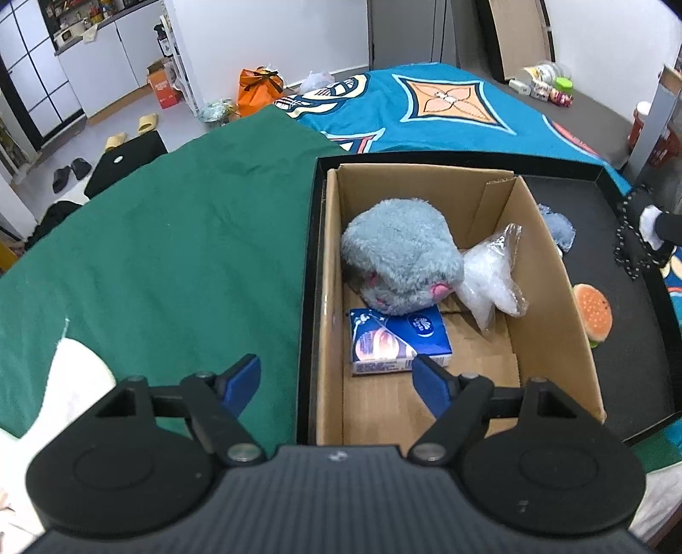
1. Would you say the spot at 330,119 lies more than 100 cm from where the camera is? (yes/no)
No.
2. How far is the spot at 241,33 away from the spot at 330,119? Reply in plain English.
The actual distance between the spot at 241,33 and the spot at 330,119 is close to 108.9 cm.
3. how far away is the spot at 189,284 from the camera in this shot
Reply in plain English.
The spot at 189,284 is at a depth of 30.6 cm.
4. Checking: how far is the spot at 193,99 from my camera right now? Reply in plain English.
The distance between the camera and the spot at 193,99 comes out to 129.3 cm.
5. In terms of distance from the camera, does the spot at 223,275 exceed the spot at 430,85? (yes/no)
No.
